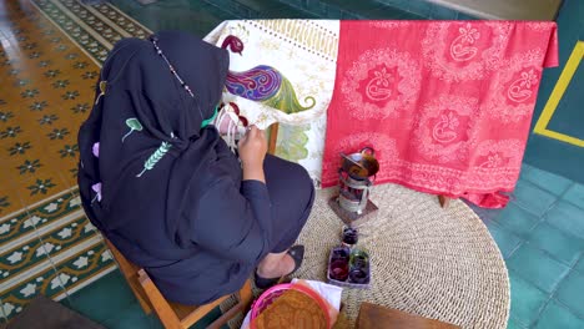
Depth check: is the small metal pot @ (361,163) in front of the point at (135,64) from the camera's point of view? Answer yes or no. no
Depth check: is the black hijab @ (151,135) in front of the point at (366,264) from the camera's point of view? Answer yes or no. yes
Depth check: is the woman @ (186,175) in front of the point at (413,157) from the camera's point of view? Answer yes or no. yes
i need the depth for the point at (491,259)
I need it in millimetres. 2102 mm
